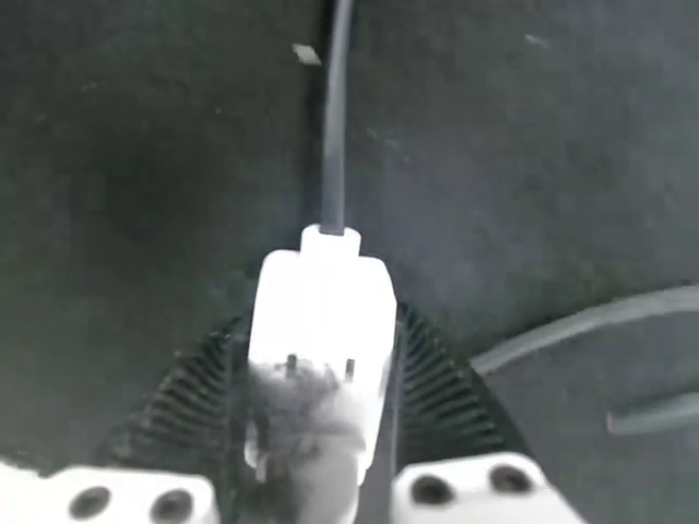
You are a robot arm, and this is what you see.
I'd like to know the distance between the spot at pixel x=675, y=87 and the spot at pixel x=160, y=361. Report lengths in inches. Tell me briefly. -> Going straight from the spot at pixel x=675, y=87 to the spot at pixel x=160, y=361 covers 5.6 in.
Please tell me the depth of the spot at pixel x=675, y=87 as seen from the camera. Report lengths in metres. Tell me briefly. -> The spot at pixel x=675, y=87 lies at roughly 0.094 m from the camera.
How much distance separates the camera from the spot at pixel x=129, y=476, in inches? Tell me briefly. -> The camera is separated from the spot at pixel x=129, y=476 by 3.0 in.
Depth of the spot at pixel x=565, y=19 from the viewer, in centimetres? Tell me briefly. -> The distance between the lens and the spot at pixel x=565, y=19 is 8.9 cm.
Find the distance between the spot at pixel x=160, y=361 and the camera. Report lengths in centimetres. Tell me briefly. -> The depth of the spot at pixel x=160, y=361 is 14.5 cm.
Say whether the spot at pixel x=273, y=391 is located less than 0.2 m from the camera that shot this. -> yes
